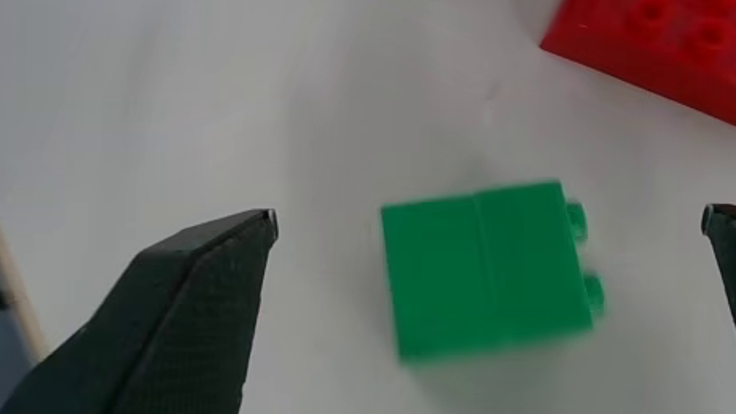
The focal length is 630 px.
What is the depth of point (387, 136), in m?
0.169
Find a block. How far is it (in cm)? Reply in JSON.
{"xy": [488, 290], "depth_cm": 12.1}
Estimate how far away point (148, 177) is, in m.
0.167
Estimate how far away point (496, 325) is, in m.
0.120
